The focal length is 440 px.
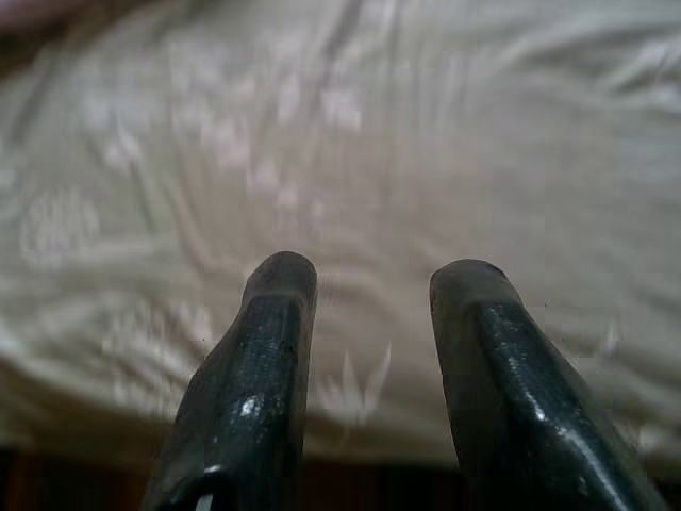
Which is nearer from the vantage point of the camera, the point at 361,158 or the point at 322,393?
the point at 322,393

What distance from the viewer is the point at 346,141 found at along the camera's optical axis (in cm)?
31.7

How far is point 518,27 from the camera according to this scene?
0.34 m

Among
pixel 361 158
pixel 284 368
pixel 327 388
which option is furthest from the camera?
pixel 361 158

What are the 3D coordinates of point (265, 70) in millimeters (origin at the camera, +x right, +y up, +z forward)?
(-59, 145, 334)

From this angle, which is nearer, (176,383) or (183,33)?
(176,383)

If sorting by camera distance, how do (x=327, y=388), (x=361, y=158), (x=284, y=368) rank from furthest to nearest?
(x=361, y=158) → (x=327, y=388) → (x=284, y=368)

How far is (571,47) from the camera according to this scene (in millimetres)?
338

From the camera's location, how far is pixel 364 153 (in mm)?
314

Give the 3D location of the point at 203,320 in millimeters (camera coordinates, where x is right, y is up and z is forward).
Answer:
(-90, -43, 282)

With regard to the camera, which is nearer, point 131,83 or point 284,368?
point 284,368

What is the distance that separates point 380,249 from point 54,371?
23.1 cm

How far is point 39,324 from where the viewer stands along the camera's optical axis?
0.927 ft

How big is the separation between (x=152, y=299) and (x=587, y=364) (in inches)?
11.24

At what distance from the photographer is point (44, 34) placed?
34.0 centimetres

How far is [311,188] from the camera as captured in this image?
0.31 m

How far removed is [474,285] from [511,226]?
234 mm

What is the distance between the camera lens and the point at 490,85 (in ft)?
1.08

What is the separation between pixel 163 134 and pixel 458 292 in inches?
11.73

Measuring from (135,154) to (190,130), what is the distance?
0.144 feet

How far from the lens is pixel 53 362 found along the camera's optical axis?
28.1cm

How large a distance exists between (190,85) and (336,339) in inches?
8.84

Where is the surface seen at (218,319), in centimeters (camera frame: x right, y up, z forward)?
(-8.1, -4.2, 28.2)
